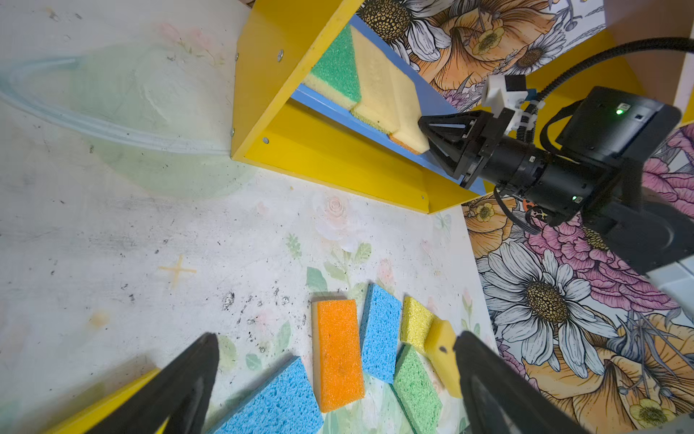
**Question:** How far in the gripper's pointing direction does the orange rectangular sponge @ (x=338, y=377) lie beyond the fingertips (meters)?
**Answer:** 0.124 meters

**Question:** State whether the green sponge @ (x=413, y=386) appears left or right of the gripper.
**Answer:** Right

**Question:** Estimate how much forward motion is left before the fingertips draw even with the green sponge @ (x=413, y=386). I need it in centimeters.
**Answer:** 16.9 centimeters

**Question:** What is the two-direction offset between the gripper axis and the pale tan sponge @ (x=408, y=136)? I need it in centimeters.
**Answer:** 9.6 centimeters to the right and 2.4 centimeters up

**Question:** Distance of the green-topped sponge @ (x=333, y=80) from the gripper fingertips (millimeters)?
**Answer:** 222 millimeters

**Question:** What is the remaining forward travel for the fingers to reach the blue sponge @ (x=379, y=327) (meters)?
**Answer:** 0.204 meters

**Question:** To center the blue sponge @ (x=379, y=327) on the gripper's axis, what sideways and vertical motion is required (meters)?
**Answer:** 0.069 meters to the right and 0.242 meters down

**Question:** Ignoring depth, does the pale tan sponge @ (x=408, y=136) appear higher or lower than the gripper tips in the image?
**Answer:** Higher

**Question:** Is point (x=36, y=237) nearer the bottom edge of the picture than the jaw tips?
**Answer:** No

